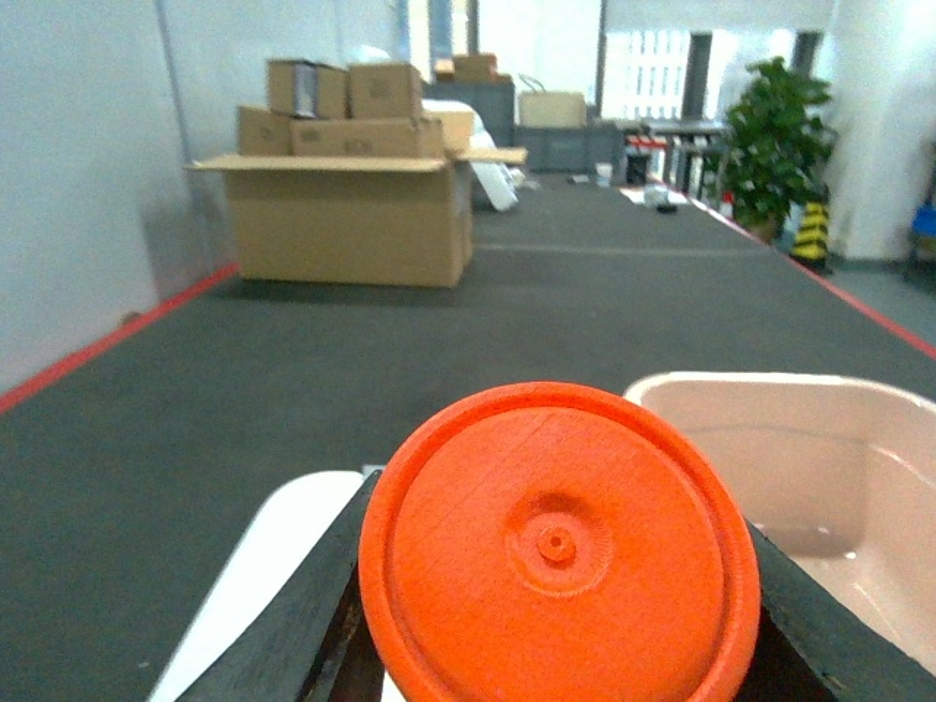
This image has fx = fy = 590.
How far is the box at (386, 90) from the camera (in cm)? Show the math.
Real span ≈ 13.3 cm
Endpoints: (350, 90), (421, 90)
Apparent span = 421 - 350 = 71 px
Depth = focal length · real span / apparent span = 590 · 13.3 / 71 = 110.5 cm
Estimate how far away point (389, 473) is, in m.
0.071
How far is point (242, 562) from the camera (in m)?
0.473
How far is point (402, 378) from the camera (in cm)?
81.3
